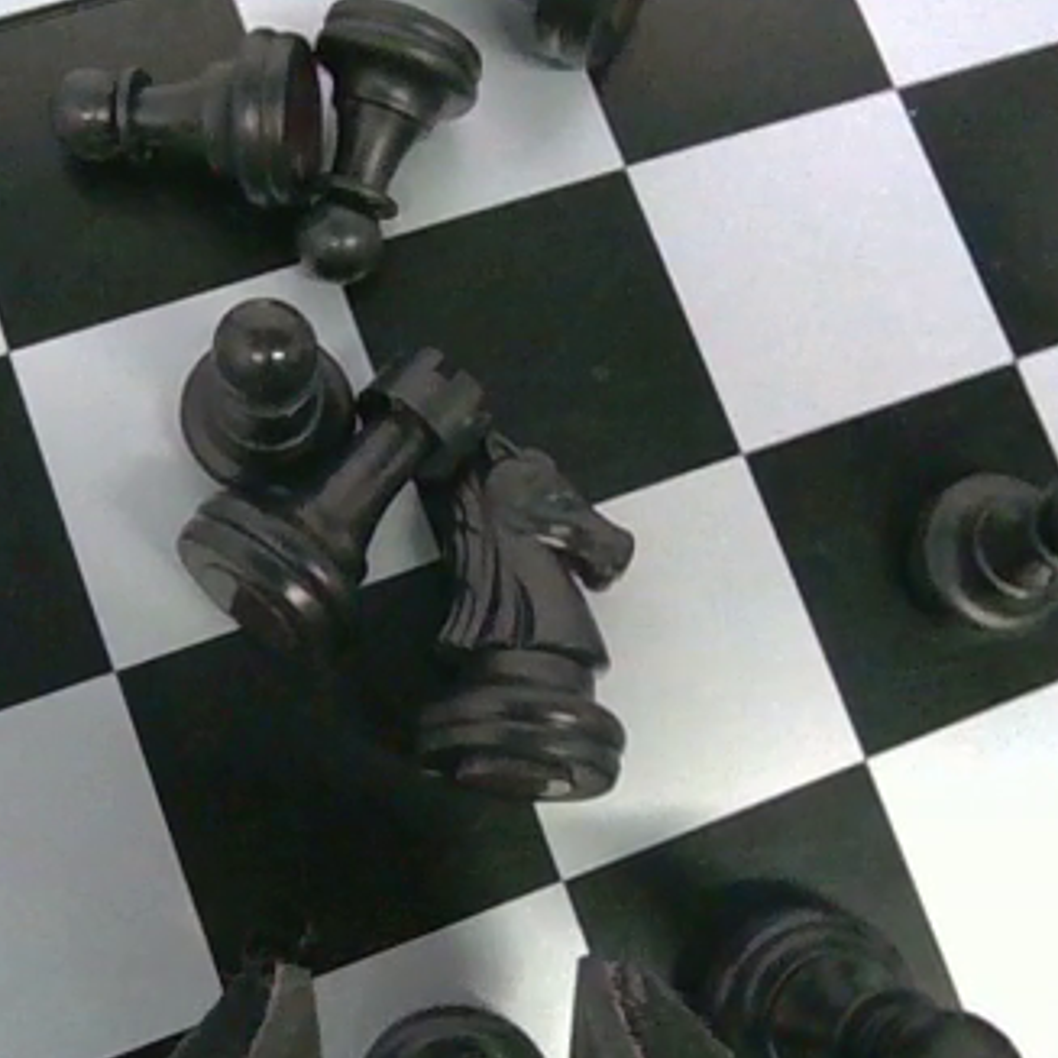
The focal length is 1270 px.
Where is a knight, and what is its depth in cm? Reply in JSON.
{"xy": [516, 726], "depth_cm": 10.2}
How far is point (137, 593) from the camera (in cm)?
11.5
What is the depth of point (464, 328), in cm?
12.3
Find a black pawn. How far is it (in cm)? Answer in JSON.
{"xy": [266, 396], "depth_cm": 10.0}
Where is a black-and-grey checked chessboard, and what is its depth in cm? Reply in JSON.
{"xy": [1020, 121], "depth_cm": 13.5}
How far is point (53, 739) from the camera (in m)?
0.11
